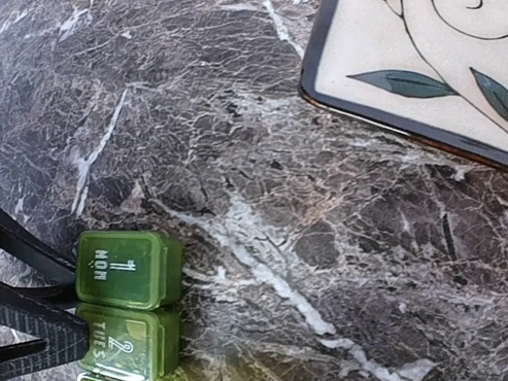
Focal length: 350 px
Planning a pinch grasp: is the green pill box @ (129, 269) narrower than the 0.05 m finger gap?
yes
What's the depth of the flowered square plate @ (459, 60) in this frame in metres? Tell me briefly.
0.108 m from the camera.
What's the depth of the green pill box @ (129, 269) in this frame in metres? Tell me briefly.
0.125 m from the camera.
